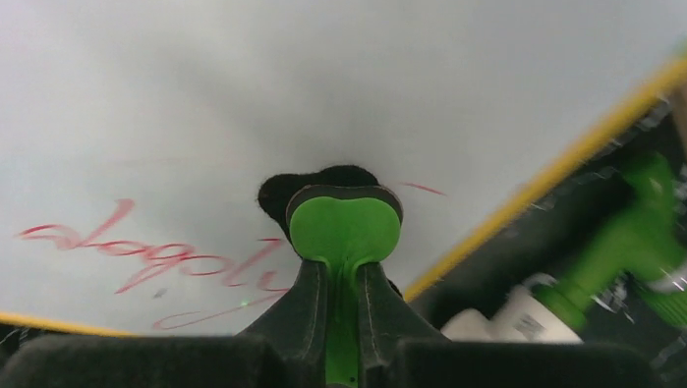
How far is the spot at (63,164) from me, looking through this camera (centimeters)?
14.1 cm

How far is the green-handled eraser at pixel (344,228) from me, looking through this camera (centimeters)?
12.4 cm

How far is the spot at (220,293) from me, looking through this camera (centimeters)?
18.8 cm

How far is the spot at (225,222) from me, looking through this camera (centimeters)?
16.0 cm

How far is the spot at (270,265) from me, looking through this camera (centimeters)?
17.7 cm

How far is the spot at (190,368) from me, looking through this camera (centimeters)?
3.2 cm

